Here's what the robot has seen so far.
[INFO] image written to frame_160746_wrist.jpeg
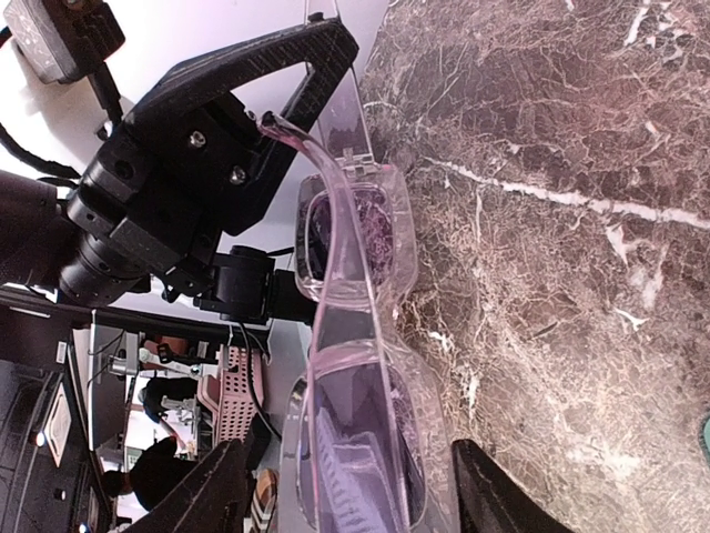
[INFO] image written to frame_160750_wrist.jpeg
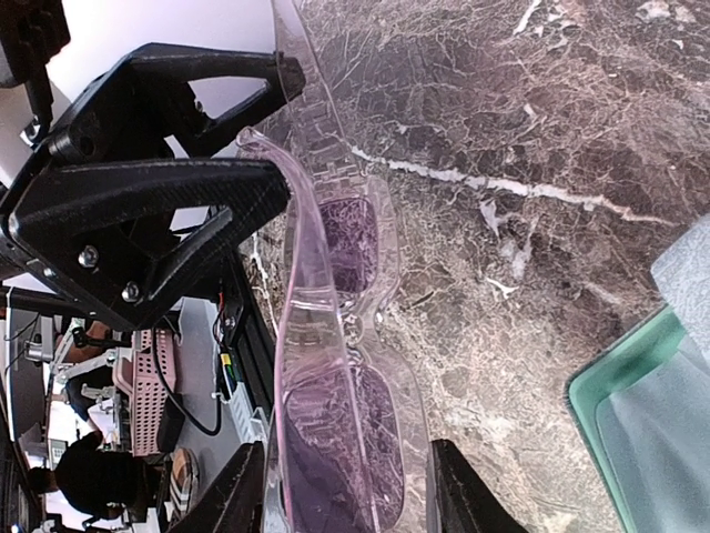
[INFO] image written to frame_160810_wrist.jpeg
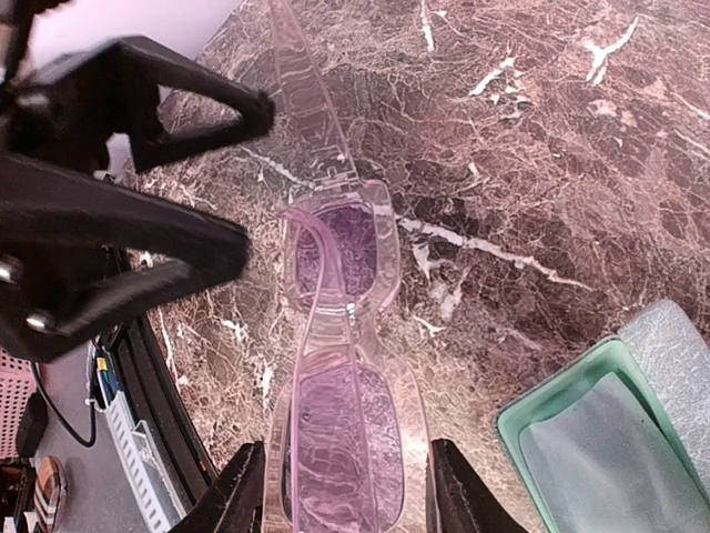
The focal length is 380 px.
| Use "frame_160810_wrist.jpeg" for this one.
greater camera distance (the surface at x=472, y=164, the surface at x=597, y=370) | The surface at x=472, y=164. |
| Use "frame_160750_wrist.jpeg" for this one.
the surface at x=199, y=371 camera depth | 0.543 metres. |
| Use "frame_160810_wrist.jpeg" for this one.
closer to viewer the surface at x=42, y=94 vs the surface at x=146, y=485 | The surface at x=42, y=94. |
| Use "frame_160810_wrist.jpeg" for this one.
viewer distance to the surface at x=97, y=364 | 0.372 metres. |
